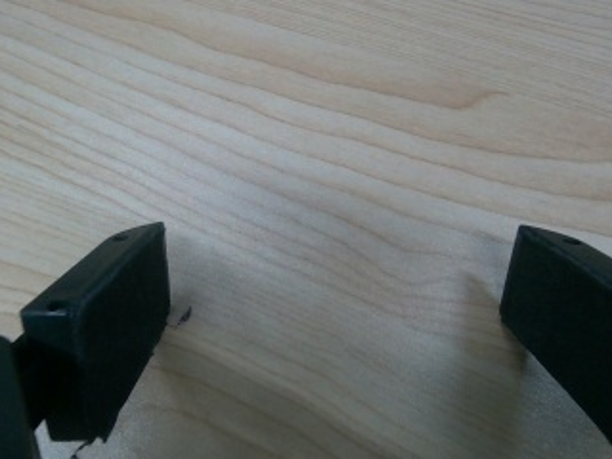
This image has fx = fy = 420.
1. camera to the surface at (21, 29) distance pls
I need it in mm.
It's 148 mm away.
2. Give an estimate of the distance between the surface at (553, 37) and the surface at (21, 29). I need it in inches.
roughly 7.6 in
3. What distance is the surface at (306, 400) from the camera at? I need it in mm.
Roughly 94 mm from the viewpoint.
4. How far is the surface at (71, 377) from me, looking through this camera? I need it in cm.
Its depth is about 6.1 cm.
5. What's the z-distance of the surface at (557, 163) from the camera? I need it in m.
Around 0.126 m.
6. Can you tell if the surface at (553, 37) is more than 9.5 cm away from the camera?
Yep.
